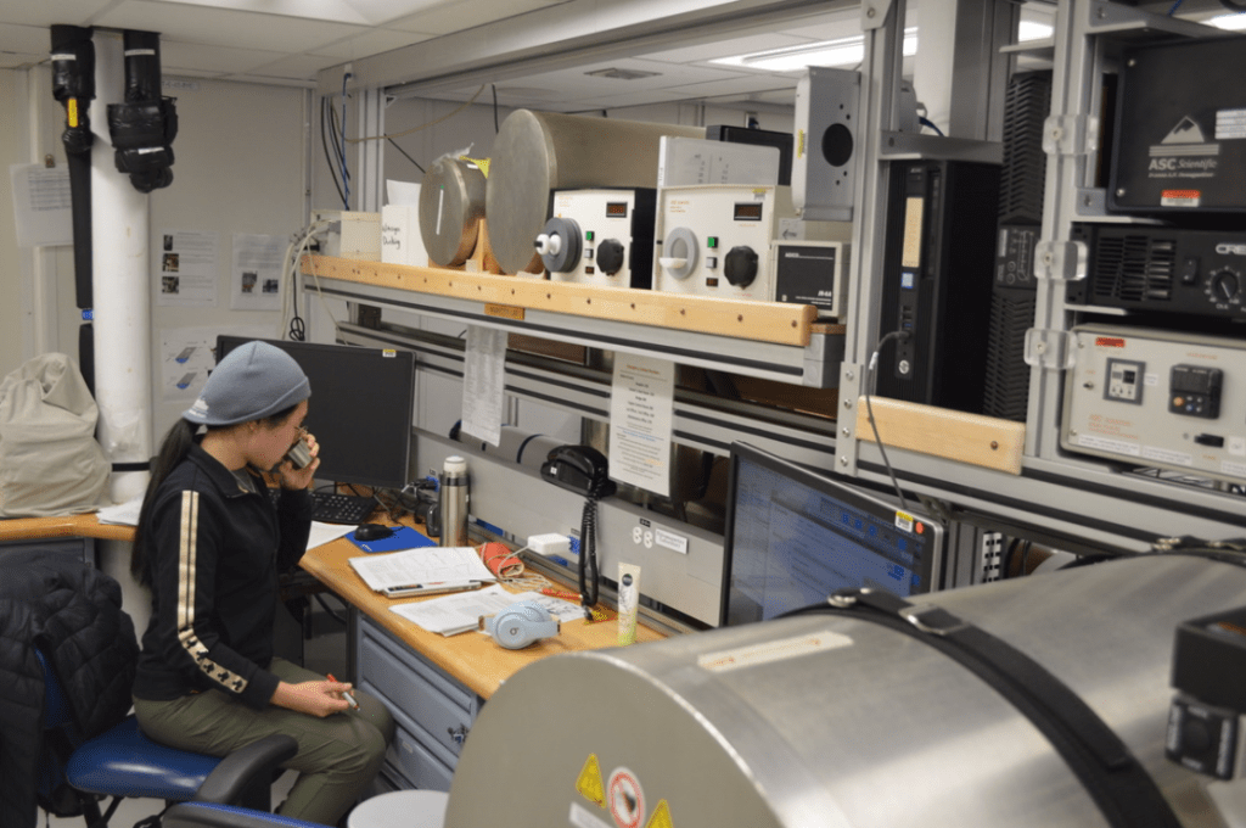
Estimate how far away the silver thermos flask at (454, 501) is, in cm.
297.9
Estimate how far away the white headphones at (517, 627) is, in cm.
224.8
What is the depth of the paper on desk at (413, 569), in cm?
275.4
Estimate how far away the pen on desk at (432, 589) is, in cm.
261.7
